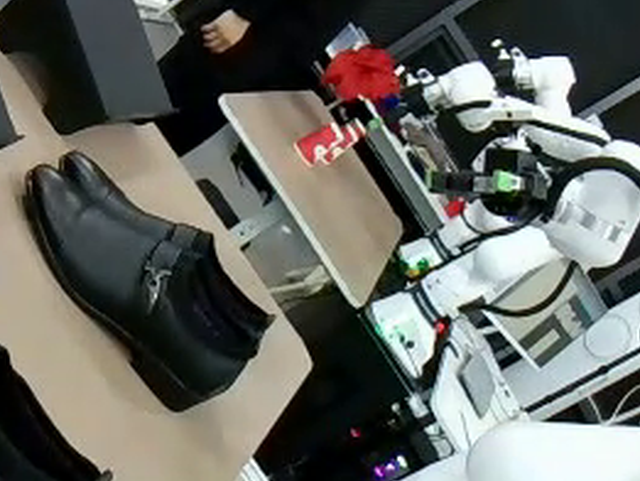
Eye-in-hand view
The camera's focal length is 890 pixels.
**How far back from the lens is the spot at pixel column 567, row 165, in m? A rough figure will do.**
1.16 metres.

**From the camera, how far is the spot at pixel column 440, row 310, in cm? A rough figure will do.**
221 centimetres.

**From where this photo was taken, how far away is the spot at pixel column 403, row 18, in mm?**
4758 millimetres.

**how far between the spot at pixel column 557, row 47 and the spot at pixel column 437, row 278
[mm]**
2878 millimetres.

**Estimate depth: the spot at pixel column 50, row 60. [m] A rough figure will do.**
0.95 metres.

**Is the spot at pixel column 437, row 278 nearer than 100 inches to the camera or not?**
Yes.

